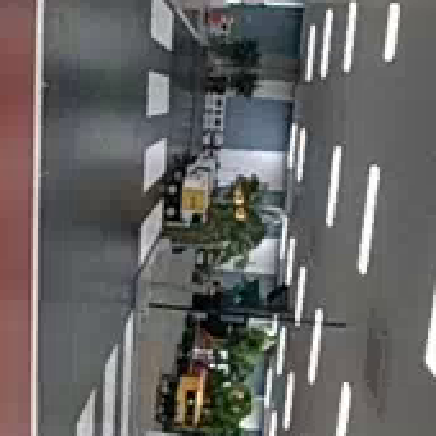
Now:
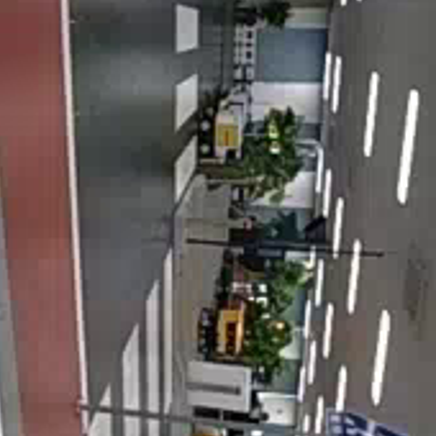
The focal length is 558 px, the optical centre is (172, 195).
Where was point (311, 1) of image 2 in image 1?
[278, 74]
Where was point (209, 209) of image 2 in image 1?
[173, 272]
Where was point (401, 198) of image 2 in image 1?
[362, 269]
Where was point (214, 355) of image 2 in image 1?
[172, 425]
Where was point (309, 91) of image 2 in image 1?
[274, 159]
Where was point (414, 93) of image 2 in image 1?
[374, 168]
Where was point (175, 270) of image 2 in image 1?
[136, 335]
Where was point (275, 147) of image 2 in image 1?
[241, 213]
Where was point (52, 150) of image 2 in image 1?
[17, 209]
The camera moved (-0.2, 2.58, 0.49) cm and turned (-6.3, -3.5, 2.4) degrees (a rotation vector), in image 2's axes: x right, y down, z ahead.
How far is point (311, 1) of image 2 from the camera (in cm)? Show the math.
Same point in image 1: (278, 74)
Lens distortion: small
Corrected for the turn = (278, 74) rotated by (6.3, 3.5, -2.4) degrees = (311, 0)
Disparity in y = 0 - 1 = -1 px, too small to triangulate
Depth by eye ≈ 1239.0 cm
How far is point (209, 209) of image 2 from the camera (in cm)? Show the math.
Same point in image 1: (173, 272)
Lens distortion: small
Corrected for the turn = (173, 272) rotated by (6.3, 3.5, -2.4) degrees = (209, 209)
Disparity in x = 209 - 209 = 0 px, too small to triangulate
Depth by eye ≈ 936.1 cm
